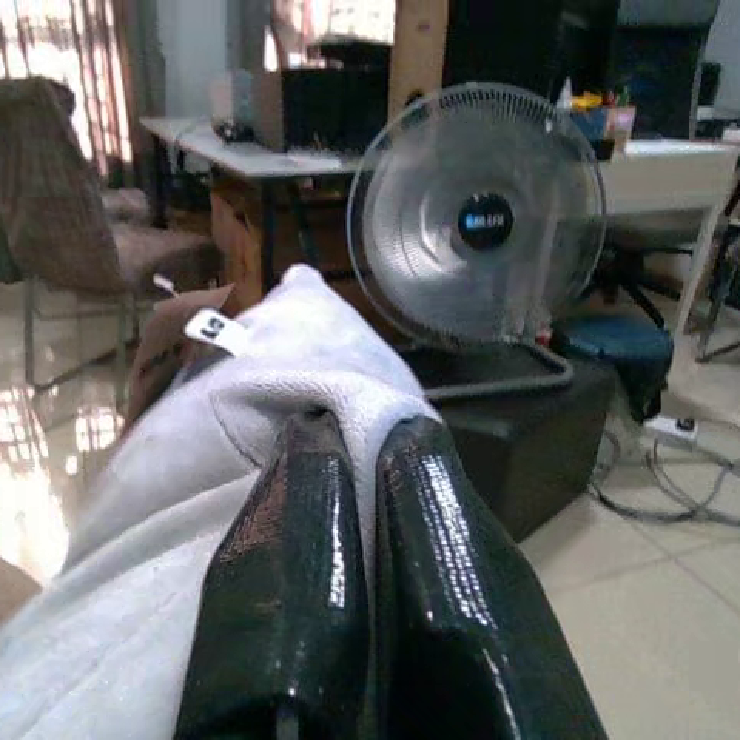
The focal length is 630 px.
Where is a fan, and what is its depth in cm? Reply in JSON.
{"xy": [477, 216], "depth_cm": 105.4}
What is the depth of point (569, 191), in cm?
108.8
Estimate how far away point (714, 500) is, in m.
1.341
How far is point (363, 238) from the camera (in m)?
1.091
